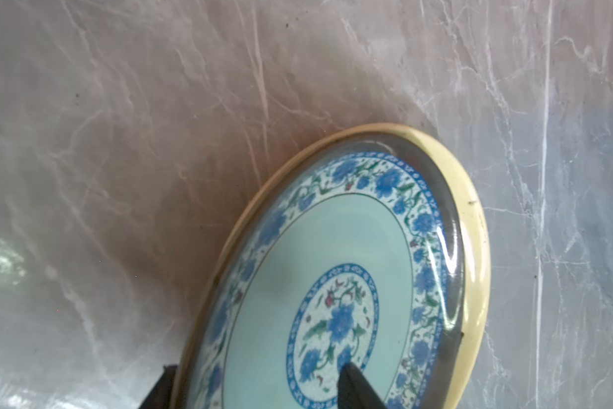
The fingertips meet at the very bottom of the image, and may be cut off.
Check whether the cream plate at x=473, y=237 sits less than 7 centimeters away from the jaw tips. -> no
